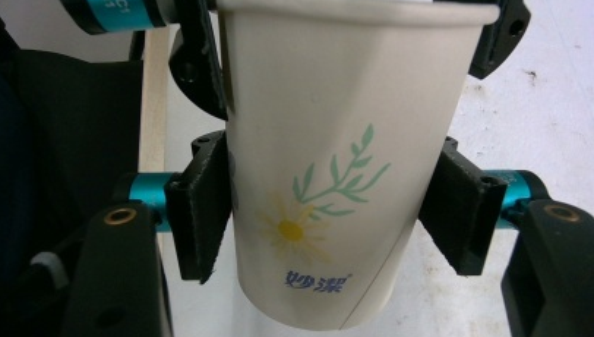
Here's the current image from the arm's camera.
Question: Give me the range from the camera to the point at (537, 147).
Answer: 21.8 cm

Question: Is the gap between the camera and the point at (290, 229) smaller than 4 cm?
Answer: no

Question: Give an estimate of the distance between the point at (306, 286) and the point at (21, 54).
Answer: 36.3 cm

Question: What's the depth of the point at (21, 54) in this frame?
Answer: 29.3 cm

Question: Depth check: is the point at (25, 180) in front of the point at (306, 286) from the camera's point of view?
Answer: no

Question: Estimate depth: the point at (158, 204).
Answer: 6.7 cm

